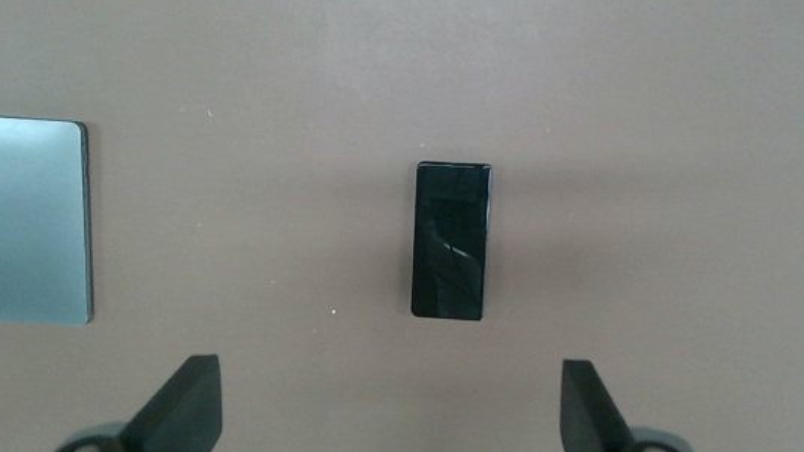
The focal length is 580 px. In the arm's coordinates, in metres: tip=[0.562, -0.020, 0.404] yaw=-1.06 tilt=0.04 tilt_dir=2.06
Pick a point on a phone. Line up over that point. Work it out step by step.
Phone: at (452, 196)
Spot straight below the gripper: (436, 176)
Offset right in the picture ≈ 0.015 m
Offset up in the picture ≈ -0.020 m
Picture right, in the arm's axes = (cos(yaw), sin(yaw)) = (cos(-1.06), sin(-1.06)) = (0.489, -0.872)
Picture up, in the arm's axes = (-sin(yaw), cos(yaw)) = (0.872, 0.489)
Move = offset right · picture right + offset up · picture up = 0.015 · (0.489, -0.872) + (-0.020) · (0.872, 0.489) = (-0.010, -0.023) m
Target = tip + move = (0.562, -0.020) + (-0.010, -0.023) = (0.552, -0.043) m
Length of the move = √((-0.010)² + (-0.023)²) = 0.025 m
Lined up already (within 0.02 m)? 0.025 ≥ 0.02, so no
